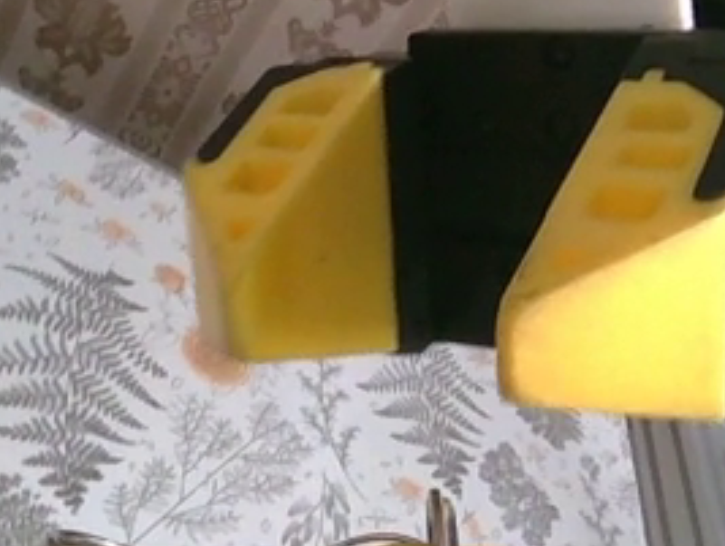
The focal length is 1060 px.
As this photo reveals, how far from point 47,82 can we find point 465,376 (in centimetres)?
35.3

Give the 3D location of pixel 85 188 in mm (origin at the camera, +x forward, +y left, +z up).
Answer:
(634, 163, 51)

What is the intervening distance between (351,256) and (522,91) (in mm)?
50

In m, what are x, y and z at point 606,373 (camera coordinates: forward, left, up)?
(0.143, -0.033, -0.014)

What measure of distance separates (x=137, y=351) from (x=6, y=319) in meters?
0.068

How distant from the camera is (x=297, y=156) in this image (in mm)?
180

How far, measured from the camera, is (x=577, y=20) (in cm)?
20.6

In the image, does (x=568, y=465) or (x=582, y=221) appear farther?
(x=568, y=465)

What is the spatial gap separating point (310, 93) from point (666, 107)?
0.066 meters

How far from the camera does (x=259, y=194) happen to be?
182 millimetres

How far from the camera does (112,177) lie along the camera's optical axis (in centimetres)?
65.6

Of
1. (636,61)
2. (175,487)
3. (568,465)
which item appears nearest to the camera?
(636,61)

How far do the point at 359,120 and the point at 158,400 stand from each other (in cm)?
38.5

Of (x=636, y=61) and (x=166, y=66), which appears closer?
(x=636, y=61)

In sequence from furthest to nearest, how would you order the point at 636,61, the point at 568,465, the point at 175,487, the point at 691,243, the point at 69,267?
the point at 568,465 → the point at 69,267 → the point at 175,487 → the point at 636,61 → the point at 691,243

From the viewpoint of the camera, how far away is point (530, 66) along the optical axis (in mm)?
205

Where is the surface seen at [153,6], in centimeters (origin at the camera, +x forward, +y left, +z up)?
(70.2, 13.8, 17.7)

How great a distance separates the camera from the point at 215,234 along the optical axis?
0.541 ft

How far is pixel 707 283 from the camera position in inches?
5.65

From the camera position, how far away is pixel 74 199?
62.4 centimetres

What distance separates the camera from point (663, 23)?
201 mm

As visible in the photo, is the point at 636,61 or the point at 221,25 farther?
the point at 221,25

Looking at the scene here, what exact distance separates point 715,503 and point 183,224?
422 mm
